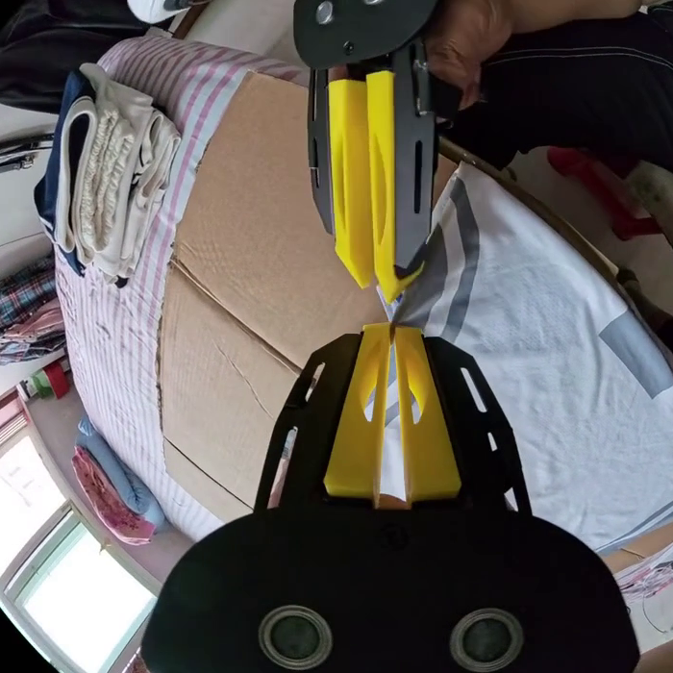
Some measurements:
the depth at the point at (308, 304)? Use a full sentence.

From where the picture was taken, the point at (308, 304) is about 31.8 cm away.

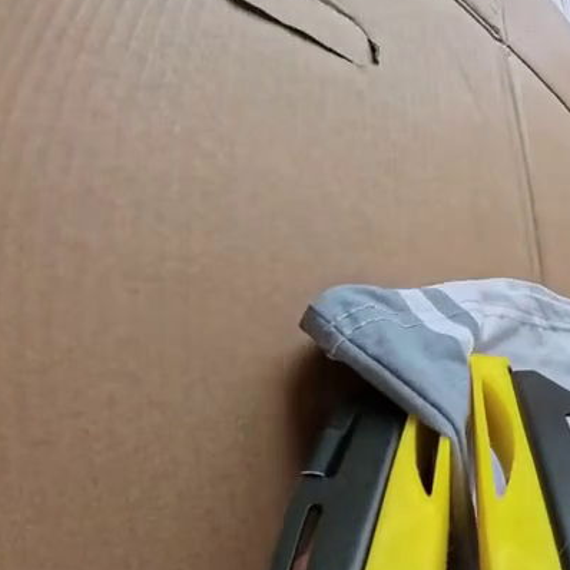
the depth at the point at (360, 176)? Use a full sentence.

From where the picture was taken, the point at (360, 176) is about 24.4 cm away.

